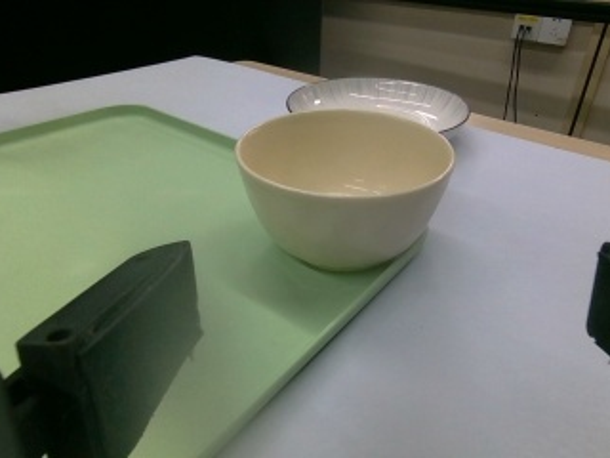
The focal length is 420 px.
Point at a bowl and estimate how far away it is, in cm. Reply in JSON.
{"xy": [345, 168], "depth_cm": 29.2}
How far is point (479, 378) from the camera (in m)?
0.186
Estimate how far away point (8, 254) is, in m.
0.245
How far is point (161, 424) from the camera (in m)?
0.163
